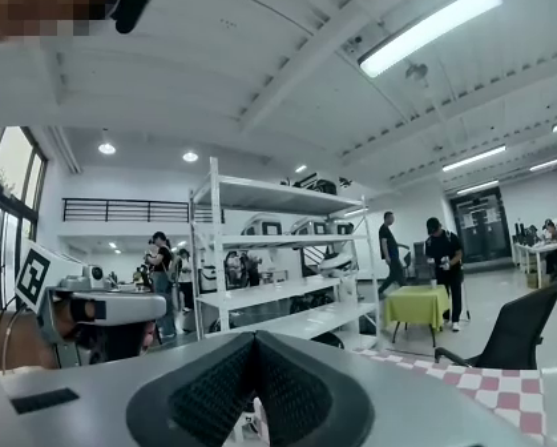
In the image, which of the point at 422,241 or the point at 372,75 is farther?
the point at 422,241

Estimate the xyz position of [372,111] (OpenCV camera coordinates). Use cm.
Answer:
(119.7, -140.1, 227.7)

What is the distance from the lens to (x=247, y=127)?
208.2cm

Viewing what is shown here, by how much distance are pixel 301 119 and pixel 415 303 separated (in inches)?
103.05

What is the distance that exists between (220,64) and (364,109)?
1.746 m

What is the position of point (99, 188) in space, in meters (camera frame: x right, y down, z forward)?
(-5.880, -1.262, 5.145)

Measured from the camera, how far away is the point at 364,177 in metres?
3.904

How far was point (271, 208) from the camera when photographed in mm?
2240

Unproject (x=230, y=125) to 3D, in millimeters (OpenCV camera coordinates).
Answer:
(-530, -1132, 2160)

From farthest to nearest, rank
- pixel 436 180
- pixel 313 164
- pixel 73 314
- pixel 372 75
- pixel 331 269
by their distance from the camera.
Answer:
pixel 436 180, pixel 313 164, pixel 331 269, pixel 372 75, pixel 73 314

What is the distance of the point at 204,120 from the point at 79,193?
623.8cm

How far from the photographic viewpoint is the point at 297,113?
226.1cm

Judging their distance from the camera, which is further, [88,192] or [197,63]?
[88,192]

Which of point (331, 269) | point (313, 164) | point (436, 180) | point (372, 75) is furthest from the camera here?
point (436, 180)

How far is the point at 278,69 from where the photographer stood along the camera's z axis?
159.4 cm

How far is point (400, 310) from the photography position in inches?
88.23

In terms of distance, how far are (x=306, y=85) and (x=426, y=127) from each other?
1742mm

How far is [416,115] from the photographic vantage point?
2.329 meters

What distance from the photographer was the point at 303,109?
86.73 inches

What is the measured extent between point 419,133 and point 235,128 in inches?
96.17

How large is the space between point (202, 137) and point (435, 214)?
570.7 cm

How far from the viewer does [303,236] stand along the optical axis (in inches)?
66.17

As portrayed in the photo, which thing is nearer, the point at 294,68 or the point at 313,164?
the point at 294,68
